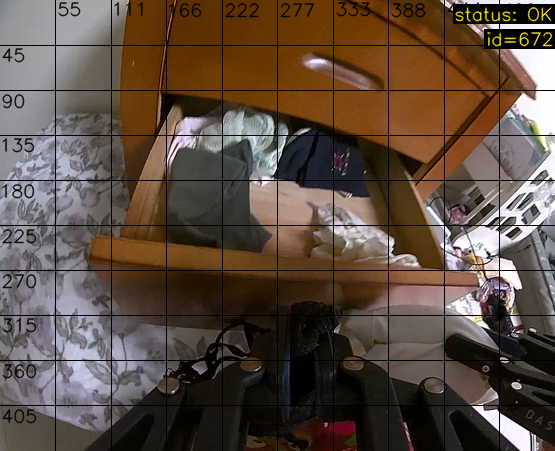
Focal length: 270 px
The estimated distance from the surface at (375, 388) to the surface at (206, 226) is 21.9 centimetres.
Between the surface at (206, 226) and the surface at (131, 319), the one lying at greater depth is the surface at (131, 319).
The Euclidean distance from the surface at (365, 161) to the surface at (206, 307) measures 39.0 centimetres.
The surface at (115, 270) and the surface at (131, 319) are 25.6 centimetres apart.
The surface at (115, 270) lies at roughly 14.3 centimetres from the camera.
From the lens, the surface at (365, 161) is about 46.4 centimetres away.
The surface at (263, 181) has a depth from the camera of 33.9 centimetres.
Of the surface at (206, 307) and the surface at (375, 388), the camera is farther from the surface at (206, 307).
